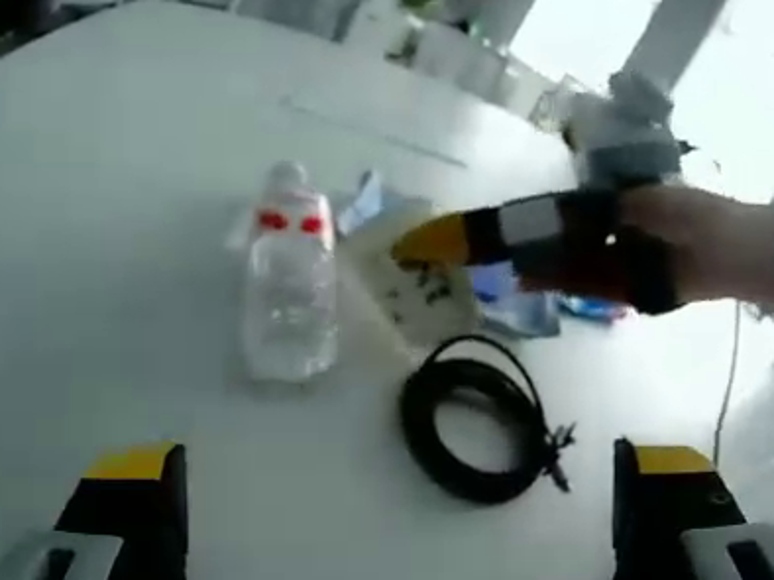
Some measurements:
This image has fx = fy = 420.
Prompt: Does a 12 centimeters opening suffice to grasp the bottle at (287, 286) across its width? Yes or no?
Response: Yes.

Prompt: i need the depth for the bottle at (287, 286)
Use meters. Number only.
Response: 0.225

